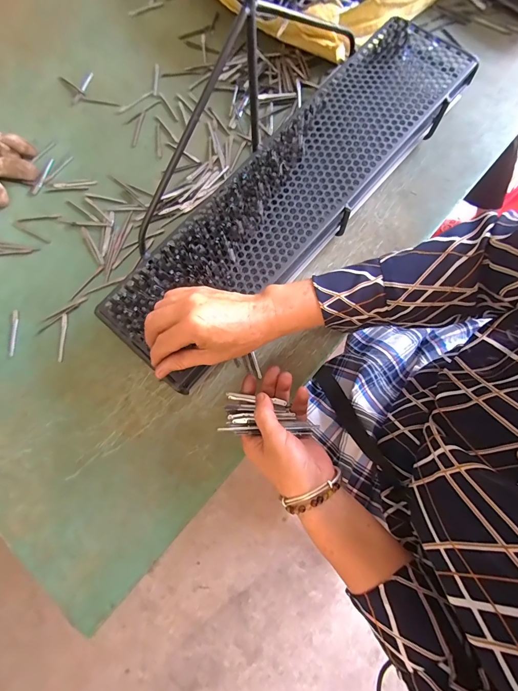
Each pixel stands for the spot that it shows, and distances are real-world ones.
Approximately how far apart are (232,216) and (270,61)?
0.371 m

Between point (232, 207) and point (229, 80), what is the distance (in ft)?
1.057

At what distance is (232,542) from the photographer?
93.9 cm

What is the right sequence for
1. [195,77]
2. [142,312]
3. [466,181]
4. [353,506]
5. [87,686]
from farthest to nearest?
1. [87,686]
2. [195,77]
3. [466,181]
4. [142,312]
5. [353,506]

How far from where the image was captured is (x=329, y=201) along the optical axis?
16.13 inches

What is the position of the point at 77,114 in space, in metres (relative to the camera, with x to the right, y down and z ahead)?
(-0.303, -0.384, 0.542)

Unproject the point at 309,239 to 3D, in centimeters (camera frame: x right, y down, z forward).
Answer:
(6.2, -12.9, 39.7)

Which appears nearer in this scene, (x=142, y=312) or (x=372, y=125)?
(x=142, y=312)

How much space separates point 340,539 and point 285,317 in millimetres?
204

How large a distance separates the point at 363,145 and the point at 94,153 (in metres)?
0.414

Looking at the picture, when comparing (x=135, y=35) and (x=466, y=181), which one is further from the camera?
(x=135, y=35)

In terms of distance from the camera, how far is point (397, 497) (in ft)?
1.186

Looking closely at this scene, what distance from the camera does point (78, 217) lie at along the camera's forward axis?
1.620 ft

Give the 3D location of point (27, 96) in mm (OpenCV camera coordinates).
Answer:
(-390, -421, 550)

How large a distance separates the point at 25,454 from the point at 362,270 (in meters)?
0.456

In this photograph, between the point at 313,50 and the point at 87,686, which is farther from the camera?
the point at 87,686

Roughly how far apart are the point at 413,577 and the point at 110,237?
1.808 feet

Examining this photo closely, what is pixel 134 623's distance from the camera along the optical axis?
89.0cm

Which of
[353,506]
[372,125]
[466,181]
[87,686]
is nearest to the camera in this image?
[353,506]

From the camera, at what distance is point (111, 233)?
1.601 feet

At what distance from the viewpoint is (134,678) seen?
86.1cm

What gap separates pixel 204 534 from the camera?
0.941m

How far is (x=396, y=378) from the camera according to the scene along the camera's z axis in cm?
46.5
